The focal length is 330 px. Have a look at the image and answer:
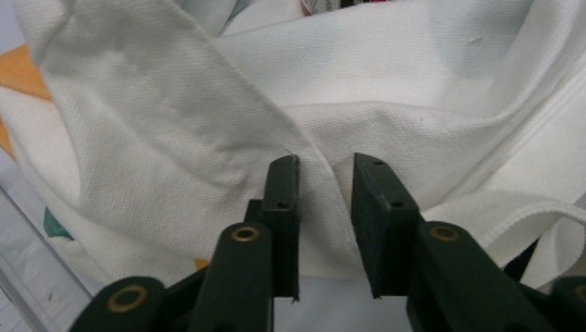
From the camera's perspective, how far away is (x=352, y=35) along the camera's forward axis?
0.117 m

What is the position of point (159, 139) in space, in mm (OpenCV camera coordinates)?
(-35, -7, 85)

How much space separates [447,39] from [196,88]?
0.307ft

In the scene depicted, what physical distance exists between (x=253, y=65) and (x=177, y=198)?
5.9 centimetres

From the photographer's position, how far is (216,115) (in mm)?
83

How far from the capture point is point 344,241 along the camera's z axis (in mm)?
89

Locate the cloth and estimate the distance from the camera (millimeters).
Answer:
[162, 120], 85 millimeters

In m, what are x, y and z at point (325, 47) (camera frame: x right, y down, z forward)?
(0.012, -0.043, 0.118)

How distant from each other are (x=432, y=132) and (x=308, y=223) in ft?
0.141

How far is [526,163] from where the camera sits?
0.114 metres

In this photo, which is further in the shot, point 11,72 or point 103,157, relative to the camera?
point 11,72

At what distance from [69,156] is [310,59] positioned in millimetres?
86

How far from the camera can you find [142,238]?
0.279 feet

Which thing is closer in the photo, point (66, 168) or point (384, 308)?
point (66, 168)

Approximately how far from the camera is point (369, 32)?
117 mm

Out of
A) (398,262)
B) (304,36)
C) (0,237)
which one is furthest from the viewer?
(0,237)

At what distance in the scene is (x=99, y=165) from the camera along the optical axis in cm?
8.1

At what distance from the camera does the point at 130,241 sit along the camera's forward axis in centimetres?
8.7
